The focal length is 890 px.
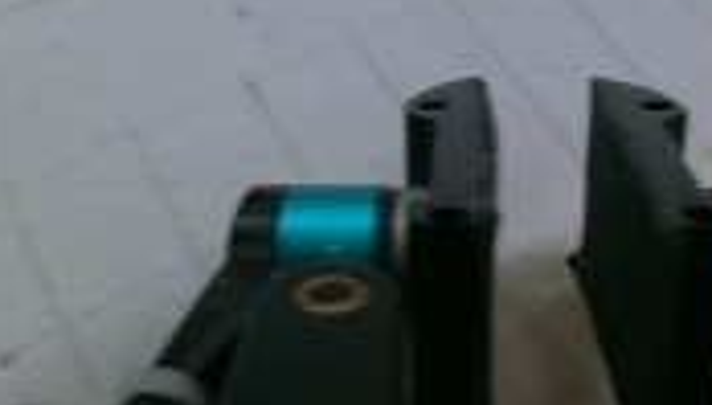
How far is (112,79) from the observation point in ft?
0.479

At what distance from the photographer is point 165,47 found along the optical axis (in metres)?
0.149

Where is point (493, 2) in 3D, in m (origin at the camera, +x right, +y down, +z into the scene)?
(0.025, -0.036, 0.156)

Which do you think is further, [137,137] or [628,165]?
[137,137]

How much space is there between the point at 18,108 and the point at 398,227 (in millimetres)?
84

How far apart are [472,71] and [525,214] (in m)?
0.028

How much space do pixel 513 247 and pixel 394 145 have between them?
2.5 centimetres

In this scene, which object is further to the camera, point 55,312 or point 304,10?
point 304,10

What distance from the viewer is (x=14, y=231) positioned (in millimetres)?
133

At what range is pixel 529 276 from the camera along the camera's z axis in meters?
0.128

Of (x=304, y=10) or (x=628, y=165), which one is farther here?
(x=304, y=10)

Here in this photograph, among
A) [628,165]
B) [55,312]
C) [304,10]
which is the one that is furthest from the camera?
[304,10]

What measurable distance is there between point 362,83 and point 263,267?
68 mm

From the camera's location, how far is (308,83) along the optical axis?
0.146 metres

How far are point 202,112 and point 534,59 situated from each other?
0.056m

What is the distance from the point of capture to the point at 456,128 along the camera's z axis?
9.2 centimetres

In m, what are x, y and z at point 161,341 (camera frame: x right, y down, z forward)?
(-0.026, 0.018, 0.126)

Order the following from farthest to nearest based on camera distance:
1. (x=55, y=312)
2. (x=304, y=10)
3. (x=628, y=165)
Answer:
1. (x=304, y=10)
2. (x=55, y=312)
3. (x=628, y=165)

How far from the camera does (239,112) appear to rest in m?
0.144

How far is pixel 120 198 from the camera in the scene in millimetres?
136

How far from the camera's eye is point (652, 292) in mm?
80

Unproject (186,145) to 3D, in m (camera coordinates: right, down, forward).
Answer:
(-0.026, -0.009, 0.141)

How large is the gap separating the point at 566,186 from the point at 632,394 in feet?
0.183
